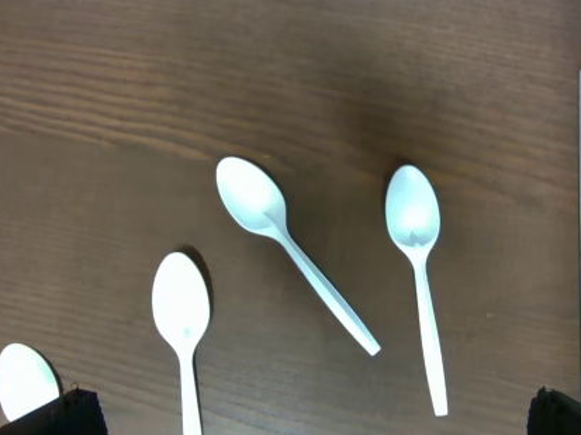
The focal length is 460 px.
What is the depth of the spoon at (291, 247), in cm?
31.9
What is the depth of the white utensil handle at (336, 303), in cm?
31.2
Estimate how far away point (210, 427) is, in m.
0.298
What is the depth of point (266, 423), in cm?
29.9
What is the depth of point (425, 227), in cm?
31.7
